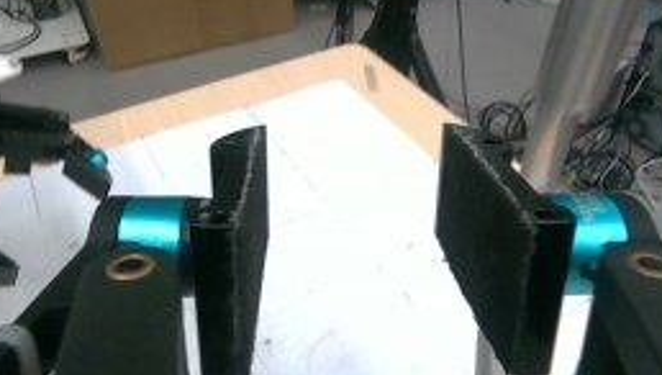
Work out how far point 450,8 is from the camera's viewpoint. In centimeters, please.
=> 245.0 centimeters
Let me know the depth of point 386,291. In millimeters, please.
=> 471 millimeters
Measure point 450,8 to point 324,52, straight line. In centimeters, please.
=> 183.5 centimeters
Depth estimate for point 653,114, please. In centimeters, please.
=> 162.2 centimeters
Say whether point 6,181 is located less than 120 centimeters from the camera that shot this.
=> Yes
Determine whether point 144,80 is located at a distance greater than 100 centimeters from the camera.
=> Yes
